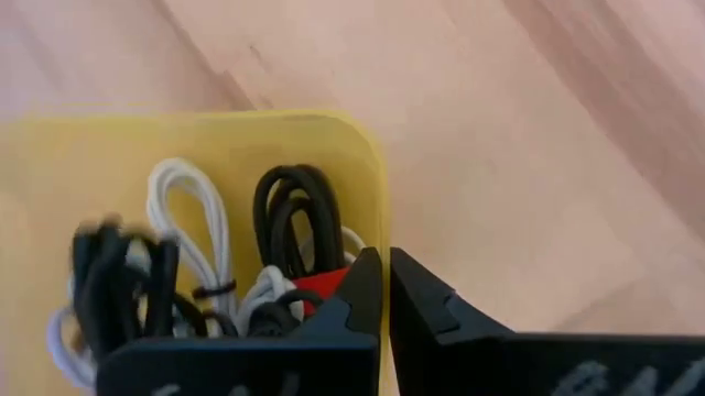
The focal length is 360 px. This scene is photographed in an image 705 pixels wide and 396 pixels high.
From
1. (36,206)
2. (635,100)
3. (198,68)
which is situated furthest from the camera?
(36,206)

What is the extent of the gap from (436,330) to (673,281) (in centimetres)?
13.2

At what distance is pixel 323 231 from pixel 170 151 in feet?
0.302

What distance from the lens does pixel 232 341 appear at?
0.035 metres

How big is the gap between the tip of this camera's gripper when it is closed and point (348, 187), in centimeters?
4.8

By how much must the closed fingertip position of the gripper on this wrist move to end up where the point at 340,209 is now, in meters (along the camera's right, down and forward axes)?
(-0.014, -0.015, 0.040)

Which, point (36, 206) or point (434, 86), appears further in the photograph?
point (36, 206)

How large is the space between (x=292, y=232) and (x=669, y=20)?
0.157 metres

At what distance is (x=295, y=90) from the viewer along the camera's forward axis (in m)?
0.153

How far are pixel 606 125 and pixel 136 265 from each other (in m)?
0.176

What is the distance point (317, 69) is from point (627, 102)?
0.121m

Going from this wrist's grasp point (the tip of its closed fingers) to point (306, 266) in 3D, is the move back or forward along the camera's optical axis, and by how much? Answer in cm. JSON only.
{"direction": "forward", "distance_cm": 2.9}

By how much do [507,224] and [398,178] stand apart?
4.8cm

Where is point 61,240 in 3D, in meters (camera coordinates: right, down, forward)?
(-0.155, 0.021, 0.190)

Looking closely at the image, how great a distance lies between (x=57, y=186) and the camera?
0.616 ft

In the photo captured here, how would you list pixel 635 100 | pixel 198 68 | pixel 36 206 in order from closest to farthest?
pixel 635 100 → pixel 198 68 → pixel 36 206

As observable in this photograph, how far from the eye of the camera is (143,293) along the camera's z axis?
0.116 meters

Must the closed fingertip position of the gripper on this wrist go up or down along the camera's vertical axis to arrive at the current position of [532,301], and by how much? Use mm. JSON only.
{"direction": "down", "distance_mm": 23}

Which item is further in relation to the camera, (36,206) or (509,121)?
(36,206)

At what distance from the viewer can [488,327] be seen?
60 millimetres

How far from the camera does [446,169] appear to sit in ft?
0.479

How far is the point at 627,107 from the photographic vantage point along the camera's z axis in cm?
13.2

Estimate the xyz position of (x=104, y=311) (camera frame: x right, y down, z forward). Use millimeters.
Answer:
(-76, 35, 109)

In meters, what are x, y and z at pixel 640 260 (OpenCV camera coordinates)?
(0.113, 0.023, 0.135)

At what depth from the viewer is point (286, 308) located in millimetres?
120

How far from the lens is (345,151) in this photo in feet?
0.490

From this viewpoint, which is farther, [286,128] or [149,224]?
[149,224]
